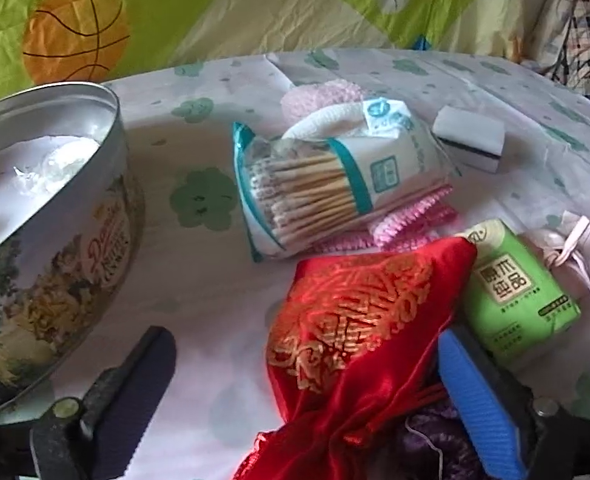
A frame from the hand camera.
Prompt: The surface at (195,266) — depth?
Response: 7.4in

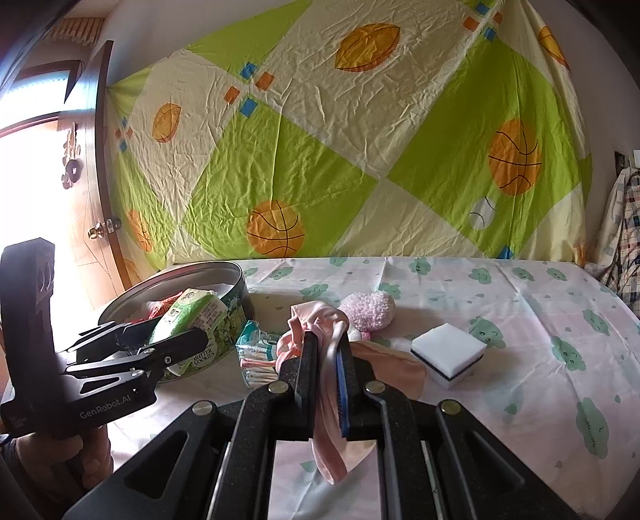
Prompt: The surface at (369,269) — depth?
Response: 18.8in

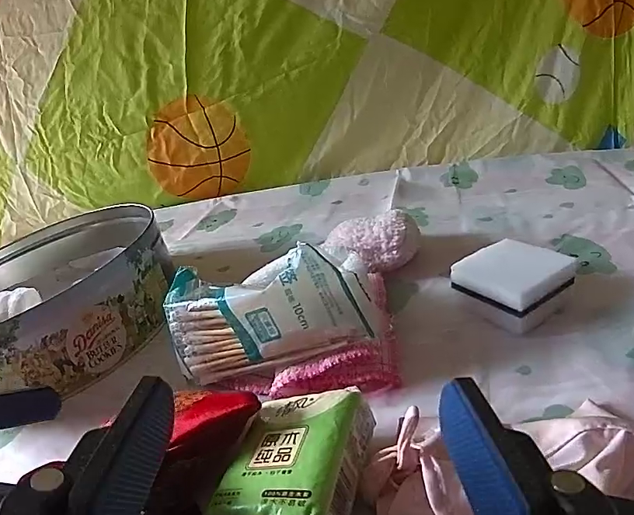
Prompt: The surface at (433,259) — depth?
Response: 13.6in

